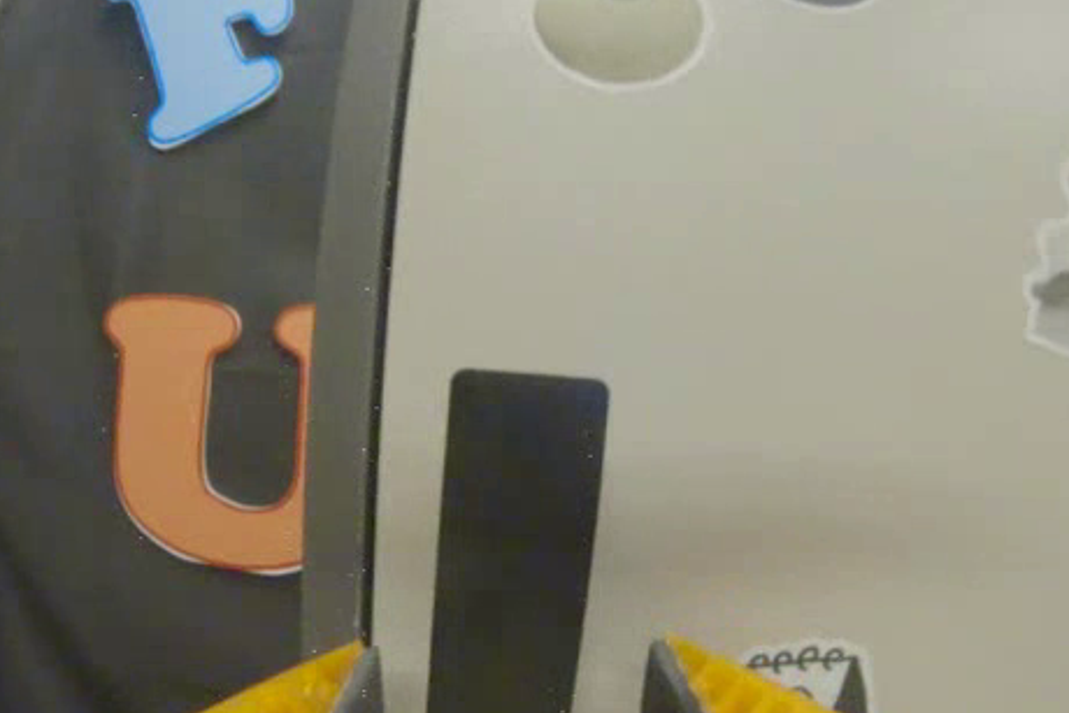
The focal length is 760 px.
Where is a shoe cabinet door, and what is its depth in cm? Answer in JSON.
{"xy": [953, 486], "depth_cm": 15.3}
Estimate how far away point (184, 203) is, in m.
0.729
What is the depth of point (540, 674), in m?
0.162
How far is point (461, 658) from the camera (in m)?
0.163
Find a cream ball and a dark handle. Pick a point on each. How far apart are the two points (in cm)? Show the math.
Cream ball: at (619, 17), depth ≈ 16.0 cm
Dark handle: at (510, 628), depth ≈ 16.2 cm
Offset across the image ≈ 16.4 cm
Depth offset = 16.2 − 16.0 = 0.2 cm
Straight-line distance = √(offset across the image² + depth offset²) = √(16.4² + 0.2²) = 16.4 cm
